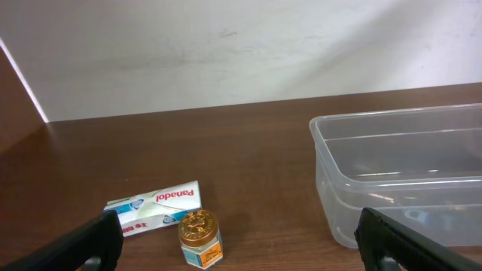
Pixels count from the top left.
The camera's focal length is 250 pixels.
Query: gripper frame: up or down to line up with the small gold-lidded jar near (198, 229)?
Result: down
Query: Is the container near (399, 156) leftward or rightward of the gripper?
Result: right
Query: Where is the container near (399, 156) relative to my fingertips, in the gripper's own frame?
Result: right by 8.3 inches / down by 3.8 inches / forward by 8.2 inches
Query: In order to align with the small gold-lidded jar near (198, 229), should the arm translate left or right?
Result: left
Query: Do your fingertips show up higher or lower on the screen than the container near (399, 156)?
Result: lower
